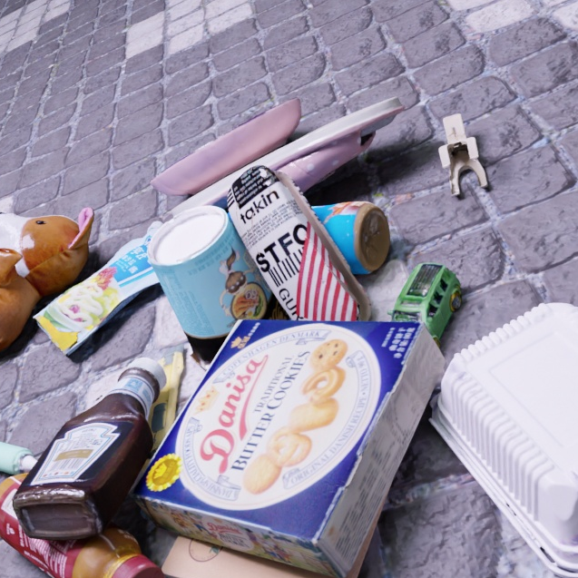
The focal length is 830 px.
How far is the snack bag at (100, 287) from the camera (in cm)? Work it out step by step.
Opposite edges: (36, 322), (159, 223)
Actual size: about 17.1 cm
Size in the image = sqrt((159 - 36)^2 + (322 - 223)^2) = 158 px
Depth = focal length * actual size / size in the image = 830 * 17.1 / 158 = 89.8 cm
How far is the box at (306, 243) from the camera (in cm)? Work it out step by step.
Opposite edges: (247, 169), (341, 320)
Actual size: about 15.1 cm
Size in the image = sqrt((341 - 247)^2 + (320 - 169)^2) = 178 px
Depth = focal length * actual size / size in the image = 830 * 15.1 / 178 = 70.4 cm
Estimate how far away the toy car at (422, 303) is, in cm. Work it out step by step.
Opposite edges: (434, 263), (405, 321)
Actual size: about 5.3 cm
Size in the image = sqrt((434 - 405)^2 + (321 - 263)^2) = 65 px
Depth = focal length * actual size / size in the image = 830 * 5.3 / 65 = 67.7 cm
